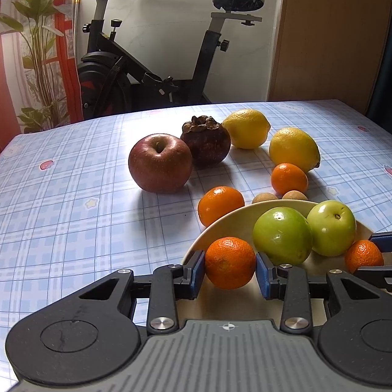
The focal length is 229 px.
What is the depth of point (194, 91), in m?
0.941
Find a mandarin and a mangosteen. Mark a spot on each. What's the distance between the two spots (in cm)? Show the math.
Mandarin: pixel (230, 260), depth ≈ 13.9 cm
Mangosteen: pixel (205, 139), depth ≈ 24.9 cm
Gap across the image ≈ 10.9 cm
Depth gap = 24.9 − 13.9 = 11.0 cm
Distance = √(gap across the image² + depth gap²) = √(10.9² + 11.0²) = 15.5 cm
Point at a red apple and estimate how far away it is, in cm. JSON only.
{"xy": [159, 163], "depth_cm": 20.5}
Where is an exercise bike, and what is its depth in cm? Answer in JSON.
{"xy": [127, 77], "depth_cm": 91.2}
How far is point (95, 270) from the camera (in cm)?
17.1
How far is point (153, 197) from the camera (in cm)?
24.2
